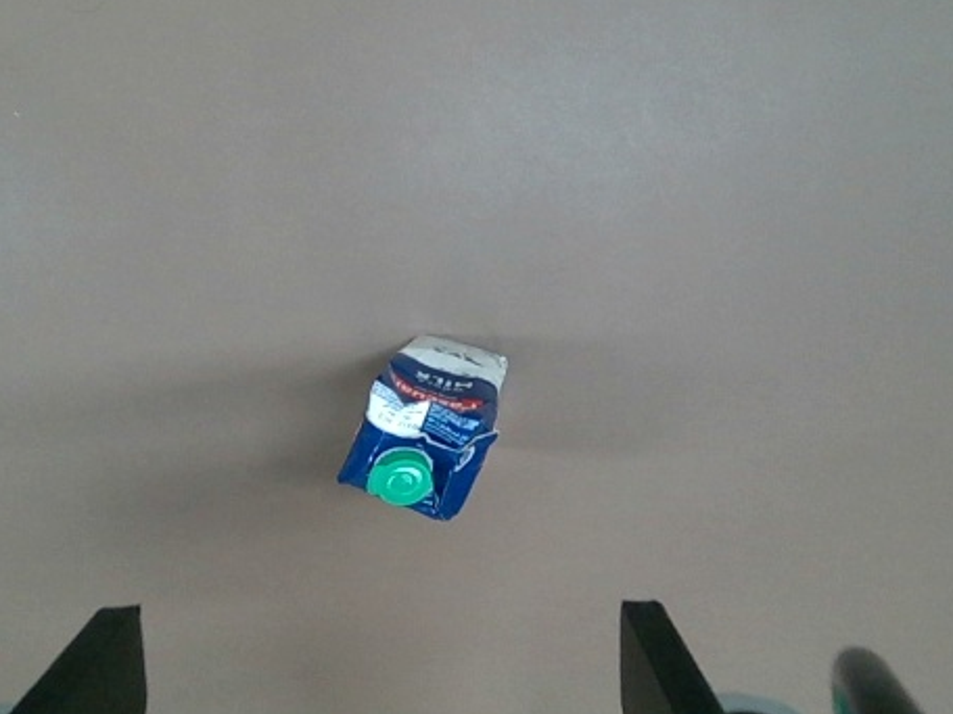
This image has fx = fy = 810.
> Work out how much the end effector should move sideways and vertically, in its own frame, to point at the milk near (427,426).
0.9 centimetres right, 2.7 centimetres down
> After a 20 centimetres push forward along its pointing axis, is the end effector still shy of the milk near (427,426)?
Yes
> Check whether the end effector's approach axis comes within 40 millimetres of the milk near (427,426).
Yes
